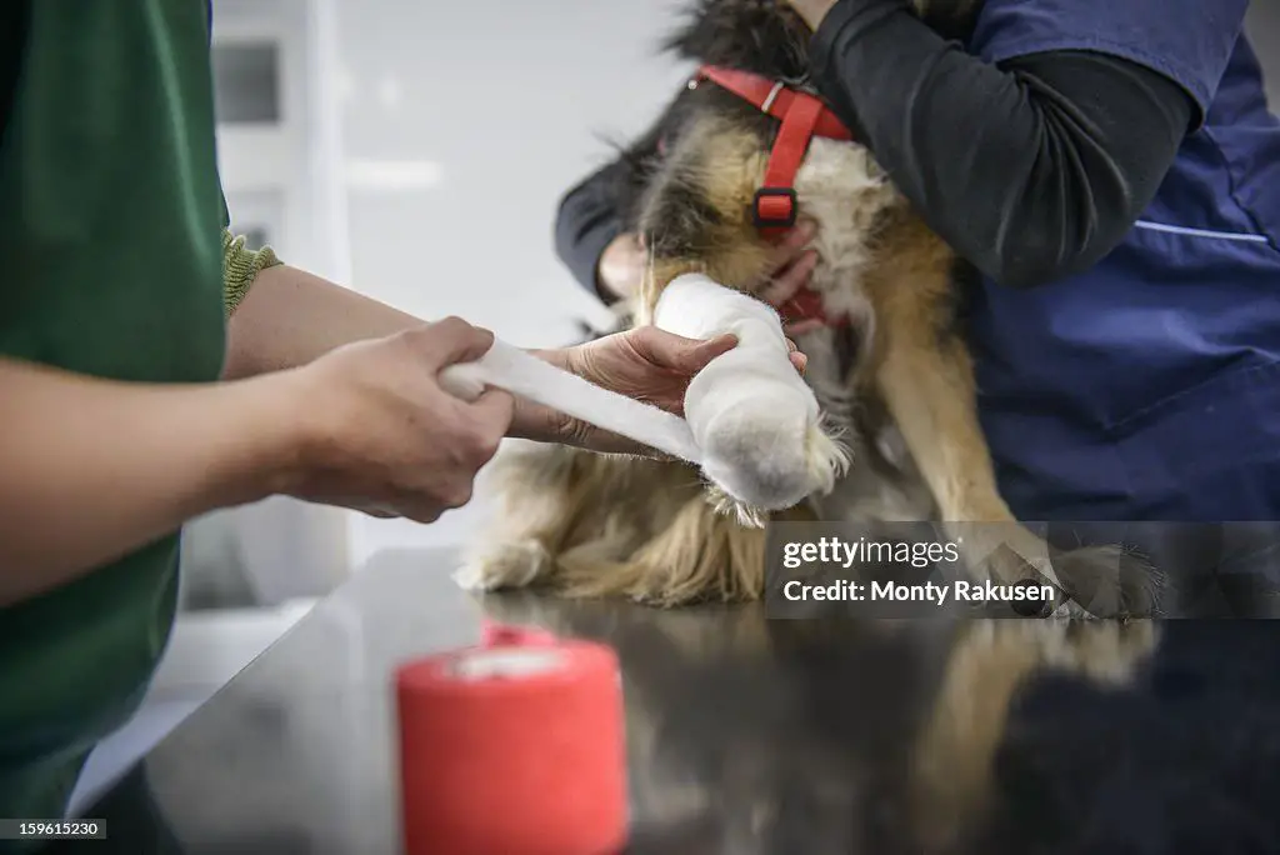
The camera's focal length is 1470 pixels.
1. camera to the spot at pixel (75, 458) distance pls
Approximately 58.5cm.
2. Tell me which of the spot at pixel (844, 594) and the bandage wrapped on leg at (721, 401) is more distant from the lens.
The spot at pixel (844, 594) is further away.
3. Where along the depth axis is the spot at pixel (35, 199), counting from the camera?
62.8cm from the camera.
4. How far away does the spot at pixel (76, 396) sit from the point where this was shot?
59.1cm or so.
